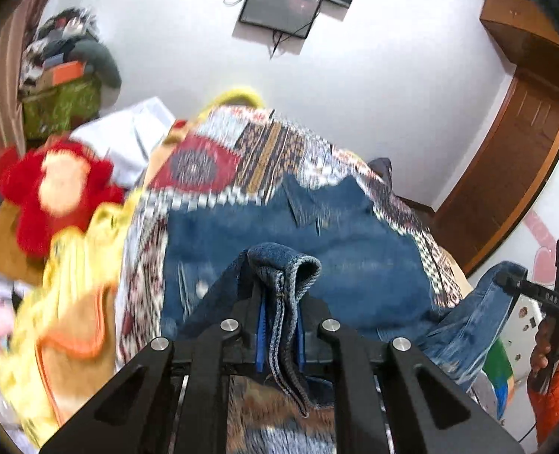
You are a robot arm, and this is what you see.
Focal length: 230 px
* **point-to-point distance the surface at (192, 372)–the surface at (394, 250):** 42.7 cm
* **the blue denim garment at pixel (299, 237) depth (from camera):** 37.3 cm
* **est. distance the patterned bedspread at pixel (243, 159) to the surface at (428, 154):** 185.8 cm
* **sensor-to-patterned bedspread at pixel (243, 159) distance:** 55.8 cm
* **distance from camera to the surface at (364, 43):** 103.4 cm
